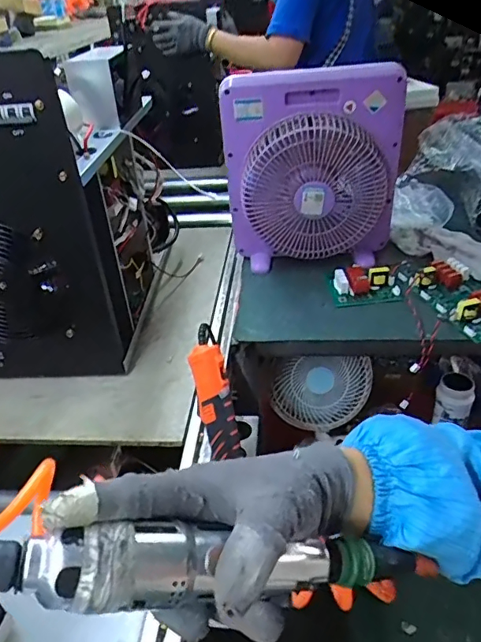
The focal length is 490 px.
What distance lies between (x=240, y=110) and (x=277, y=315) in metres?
0.345

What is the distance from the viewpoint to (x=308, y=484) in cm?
27.8

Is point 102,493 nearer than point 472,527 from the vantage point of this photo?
Yes

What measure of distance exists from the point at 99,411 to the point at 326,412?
43.7 cm

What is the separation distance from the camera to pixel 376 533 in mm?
326

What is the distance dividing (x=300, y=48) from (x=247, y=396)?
830 mm

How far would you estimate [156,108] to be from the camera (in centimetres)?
149.8

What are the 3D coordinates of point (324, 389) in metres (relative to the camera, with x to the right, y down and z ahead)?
(0.158, 0.128, 0.927)

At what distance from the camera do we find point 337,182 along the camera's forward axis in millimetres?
854

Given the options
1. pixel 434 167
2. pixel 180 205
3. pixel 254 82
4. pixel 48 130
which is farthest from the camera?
pixel 180 205

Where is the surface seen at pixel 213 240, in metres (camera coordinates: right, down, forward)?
(-0.064, -0.189, 1.154)

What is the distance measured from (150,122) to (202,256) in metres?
0.671

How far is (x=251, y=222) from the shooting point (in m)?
0.905

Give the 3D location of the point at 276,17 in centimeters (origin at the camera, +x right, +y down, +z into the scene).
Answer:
(8.9, -75.3, 122.6)

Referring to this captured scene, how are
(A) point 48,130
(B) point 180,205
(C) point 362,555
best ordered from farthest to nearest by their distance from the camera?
1. (B) point 180,205
2. (A) point 48,130
3. (C) point 362,555

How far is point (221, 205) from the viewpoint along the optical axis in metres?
1.210

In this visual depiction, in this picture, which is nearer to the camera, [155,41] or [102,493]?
[102,493]

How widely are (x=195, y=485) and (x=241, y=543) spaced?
0.149 feet

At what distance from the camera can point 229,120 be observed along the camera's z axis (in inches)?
32.81

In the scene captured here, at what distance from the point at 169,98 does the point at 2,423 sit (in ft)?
3.476

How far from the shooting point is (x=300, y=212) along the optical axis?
866 millimetres

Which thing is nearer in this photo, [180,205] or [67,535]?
[67,535]

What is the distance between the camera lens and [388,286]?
0.885 m
